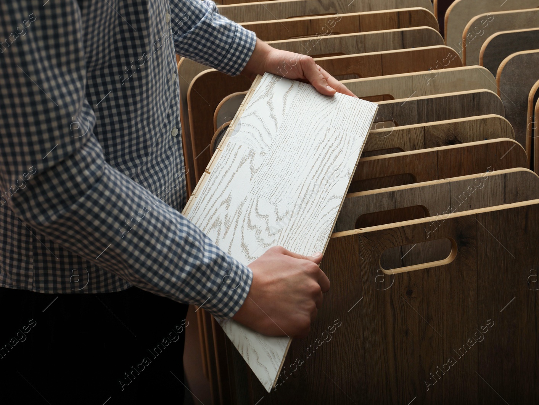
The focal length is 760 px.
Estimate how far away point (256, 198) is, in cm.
96.0
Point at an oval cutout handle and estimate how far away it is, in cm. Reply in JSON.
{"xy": [425, 256], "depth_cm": 105.8}
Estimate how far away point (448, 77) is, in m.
1.239
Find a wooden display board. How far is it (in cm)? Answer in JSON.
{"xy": [341, 23], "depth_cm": 139.5}
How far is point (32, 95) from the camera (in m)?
0.710
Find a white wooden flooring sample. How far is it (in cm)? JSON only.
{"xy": [279, 186], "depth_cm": 96.8}
